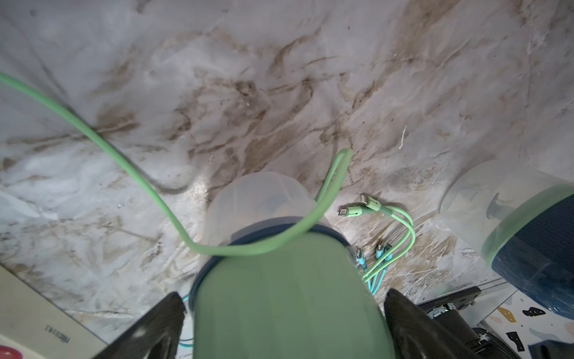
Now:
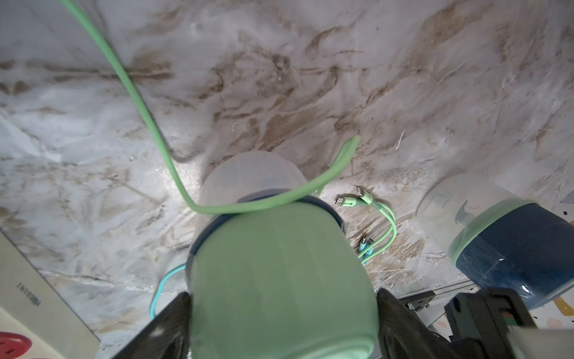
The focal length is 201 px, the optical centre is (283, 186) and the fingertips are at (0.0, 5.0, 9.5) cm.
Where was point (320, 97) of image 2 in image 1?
[296, 113]
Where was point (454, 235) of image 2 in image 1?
[486, 234]
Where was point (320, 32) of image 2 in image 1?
[281, 47]
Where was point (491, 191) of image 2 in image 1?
[529, 179]
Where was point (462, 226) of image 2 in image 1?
[496, 223]
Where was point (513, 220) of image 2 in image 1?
[559, 214]
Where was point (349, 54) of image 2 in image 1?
[320, 62]
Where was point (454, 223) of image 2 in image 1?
[485, 219]
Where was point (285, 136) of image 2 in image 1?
[267, 159]
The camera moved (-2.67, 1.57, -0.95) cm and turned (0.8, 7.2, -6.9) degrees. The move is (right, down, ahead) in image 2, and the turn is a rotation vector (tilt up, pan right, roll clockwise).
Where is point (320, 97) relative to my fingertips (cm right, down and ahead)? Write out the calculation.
Match in image 1: (296, 113)
Lens distortion: small
With the camera's turn undone = (296, 113) rotated by (-0.8, -7.2, 6.9) degrees = (279, 117)
Disparity in x = 279 − 320 = -41 px
Pixels from centre = 279 − 283 = -4 px
Depth = (focal length × move right − pixels from centre × move ahead) ÷ disparity = (201 × (-2.67) − (-4) × (-0.95)) ÷ (-41) = (-536.67 − 3.8) ÷ (-41) = -540.47 ÷ (-41) = 13.2 cm
Right of the camera ≈ 2.4 cm
Down from the camera ≈ -5.4 cm
From the fingertips = (right, down, depth) − fingertips = (2.4, -5.4, 13.2) − (0.0, 5.0, 9.5) = (2.4, -10.4, 3.7) cm
Between the fingers? no
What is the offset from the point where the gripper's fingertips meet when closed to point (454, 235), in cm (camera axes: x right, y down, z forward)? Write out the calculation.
Match in image 1: (486, 234)
Lens distortion: small
With the camera's turn undone = (486, 234) rotated by (-0.8, -7.2, 6.9) degrees = (435, 252)
Disparity in x = 435 − 454 = -19 px
Pixels from centre = 435 − 283 = 152 px
Depth = (focal length × move right − pixels from centre × move ahead) ÷ disparity = (201 × (-2.67) − 152 × (-0.95)) ÷ (-19) = (-536.67 − (-144.4)) ÷ (-19) = -392.27 ÷ (-19) = 20.6 cm
Right of the camera ≈ 17.5 cm
Down from the camera ≈ 4.7 cm
From the fingertips = (right, down, depth) − fingertips = (17.5, 4.7, 20.6) − (0.0, 5.0, 9.5) = (17.5, -0.3, 11.1) cm
Between the fingers? no
